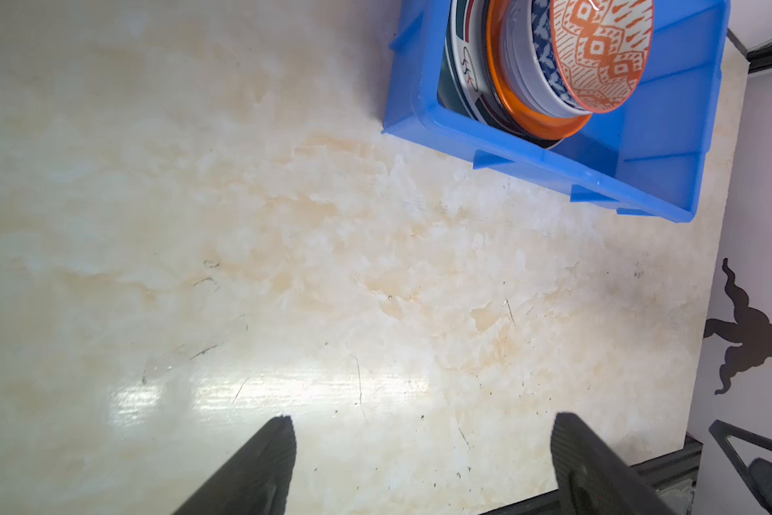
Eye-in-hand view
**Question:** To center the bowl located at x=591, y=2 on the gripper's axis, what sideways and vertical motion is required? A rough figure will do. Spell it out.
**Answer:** Fifteen centimetres to the right, fourteen centimetres up.

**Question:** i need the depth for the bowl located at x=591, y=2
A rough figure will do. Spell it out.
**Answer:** Twenty-seven centimetres.

